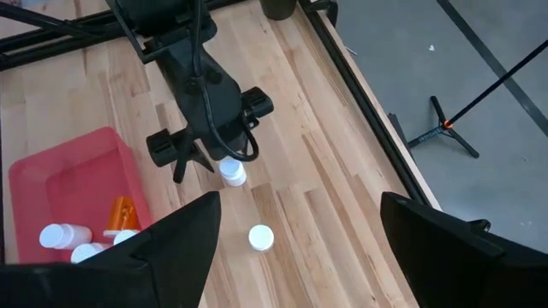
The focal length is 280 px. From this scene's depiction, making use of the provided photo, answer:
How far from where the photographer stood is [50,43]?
0.652 m

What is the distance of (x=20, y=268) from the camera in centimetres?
3.5

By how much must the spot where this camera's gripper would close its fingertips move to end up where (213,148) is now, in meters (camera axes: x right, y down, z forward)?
(-0.087, -0.025, 0.215)

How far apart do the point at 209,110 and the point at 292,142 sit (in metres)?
0.309

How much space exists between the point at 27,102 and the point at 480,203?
1.759 m

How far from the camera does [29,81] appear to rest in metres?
0.623

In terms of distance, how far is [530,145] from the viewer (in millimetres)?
1477

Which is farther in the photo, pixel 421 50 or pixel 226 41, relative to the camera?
pixel 421 50

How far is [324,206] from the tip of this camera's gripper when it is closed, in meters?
0.422

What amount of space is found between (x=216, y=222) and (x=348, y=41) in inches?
73.19

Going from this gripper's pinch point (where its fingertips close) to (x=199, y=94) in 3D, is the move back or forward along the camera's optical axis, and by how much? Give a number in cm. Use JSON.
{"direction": "forward", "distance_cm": 15.2}

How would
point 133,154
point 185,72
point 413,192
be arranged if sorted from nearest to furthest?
point 185,72 < point 413,192 < point 133,154

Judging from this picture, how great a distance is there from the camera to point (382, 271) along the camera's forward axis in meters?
0.476

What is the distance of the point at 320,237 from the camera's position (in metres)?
0.498

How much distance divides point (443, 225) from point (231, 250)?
46.0cm

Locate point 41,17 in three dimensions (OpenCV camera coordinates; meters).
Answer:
(-0.488, -0.280, 0.565)

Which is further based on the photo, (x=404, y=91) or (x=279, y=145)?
(x=404, y=91)

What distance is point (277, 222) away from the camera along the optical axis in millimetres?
508

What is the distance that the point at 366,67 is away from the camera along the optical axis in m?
1.672

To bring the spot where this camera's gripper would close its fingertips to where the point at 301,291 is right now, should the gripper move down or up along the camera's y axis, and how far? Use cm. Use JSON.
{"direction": "down", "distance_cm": 21.3}

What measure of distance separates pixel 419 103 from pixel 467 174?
0.460 m

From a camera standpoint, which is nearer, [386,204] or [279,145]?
[386,204]

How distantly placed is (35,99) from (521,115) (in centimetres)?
211.6

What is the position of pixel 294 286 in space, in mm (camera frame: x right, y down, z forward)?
(25, 224, 469)

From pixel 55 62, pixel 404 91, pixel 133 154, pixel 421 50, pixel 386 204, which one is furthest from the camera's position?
pixel 421 50

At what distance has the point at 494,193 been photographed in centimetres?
137.9

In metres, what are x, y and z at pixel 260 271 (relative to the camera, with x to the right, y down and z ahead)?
(-0.032, 0.203, 0.478)
